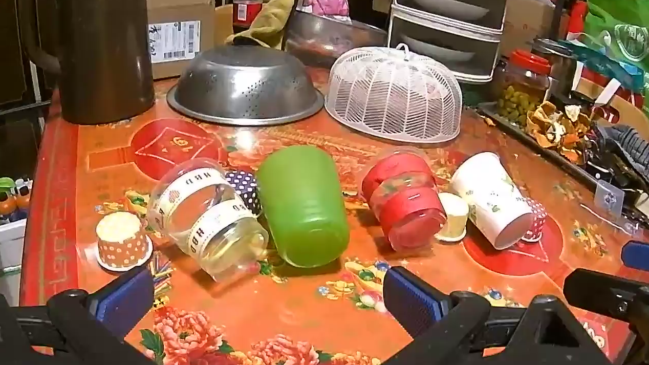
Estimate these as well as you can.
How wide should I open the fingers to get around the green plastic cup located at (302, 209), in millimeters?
about 60 millimeters
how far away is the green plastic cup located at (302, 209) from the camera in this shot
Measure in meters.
about 0.267 meters
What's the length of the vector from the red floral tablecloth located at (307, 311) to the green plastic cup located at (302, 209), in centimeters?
about 7.3 centimeters
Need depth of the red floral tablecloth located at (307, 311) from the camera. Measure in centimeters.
about 25.7 centimeters
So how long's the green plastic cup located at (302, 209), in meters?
about 0.097 meters
